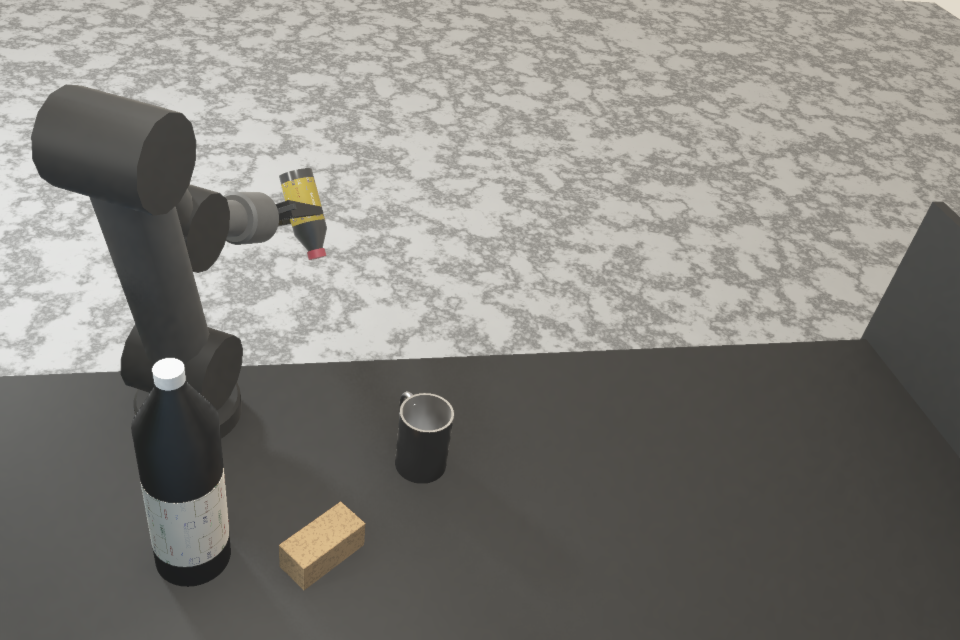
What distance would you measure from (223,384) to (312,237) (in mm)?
343

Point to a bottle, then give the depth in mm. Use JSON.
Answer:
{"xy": [182, 478], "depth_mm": 926}

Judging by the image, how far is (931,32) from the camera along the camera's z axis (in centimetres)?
559.9

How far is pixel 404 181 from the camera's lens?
3433 mm

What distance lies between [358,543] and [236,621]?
16.9 cm

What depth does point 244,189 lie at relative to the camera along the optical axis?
128.00 inches

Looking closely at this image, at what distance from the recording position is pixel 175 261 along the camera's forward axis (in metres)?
1.014

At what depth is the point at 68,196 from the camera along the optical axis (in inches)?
121.28

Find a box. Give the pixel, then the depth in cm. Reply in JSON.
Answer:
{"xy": [321, 545], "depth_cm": 106.0}

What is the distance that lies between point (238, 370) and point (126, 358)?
5.85 inches

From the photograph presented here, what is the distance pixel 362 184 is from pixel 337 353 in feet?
3.163

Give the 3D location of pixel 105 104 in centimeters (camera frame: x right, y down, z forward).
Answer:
(-37.1, -21.3, 87.8)

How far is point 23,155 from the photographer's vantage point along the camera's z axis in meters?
3.242

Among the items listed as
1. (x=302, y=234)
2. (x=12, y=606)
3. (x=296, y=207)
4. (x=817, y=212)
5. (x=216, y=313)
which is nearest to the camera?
(x=12, y=606)

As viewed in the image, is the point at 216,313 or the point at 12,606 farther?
the point at 216,313

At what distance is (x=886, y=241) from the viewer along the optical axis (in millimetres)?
3538

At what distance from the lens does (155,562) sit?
3.451 ft

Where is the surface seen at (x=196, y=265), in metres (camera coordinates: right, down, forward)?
(-0.367, -0.071, 1.150)

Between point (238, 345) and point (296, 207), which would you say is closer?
point (238, 345)
